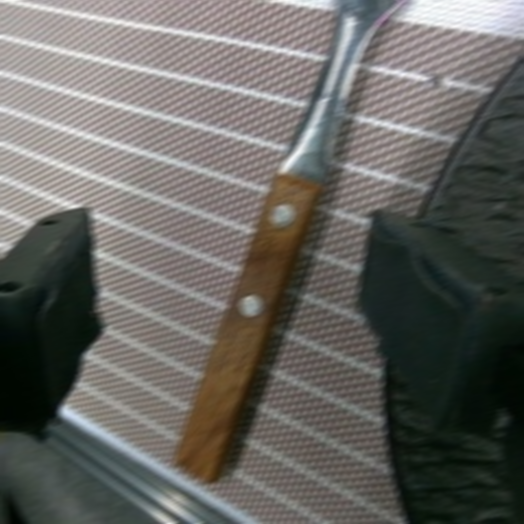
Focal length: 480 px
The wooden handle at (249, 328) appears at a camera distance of one hundred thirty-eight millimetres.
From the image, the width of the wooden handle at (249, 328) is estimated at fifteen millimetres.
